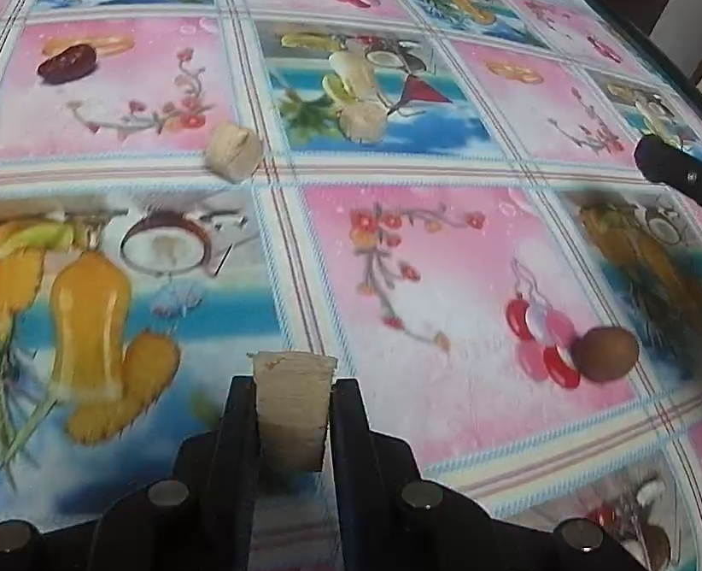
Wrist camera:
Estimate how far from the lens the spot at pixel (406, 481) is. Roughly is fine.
Around 9 centimetres.
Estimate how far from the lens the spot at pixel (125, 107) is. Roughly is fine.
Around 23 centimetres.
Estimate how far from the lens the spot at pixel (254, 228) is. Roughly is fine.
Around 21 centimetres.
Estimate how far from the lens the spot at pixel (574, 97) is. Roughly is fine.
Around 37 centimetres.
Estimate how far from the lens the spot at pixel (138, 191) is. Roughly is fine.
Around 20 centimetres.
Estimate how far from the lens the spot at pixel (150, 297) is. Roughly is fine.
Around 17 centimetres.
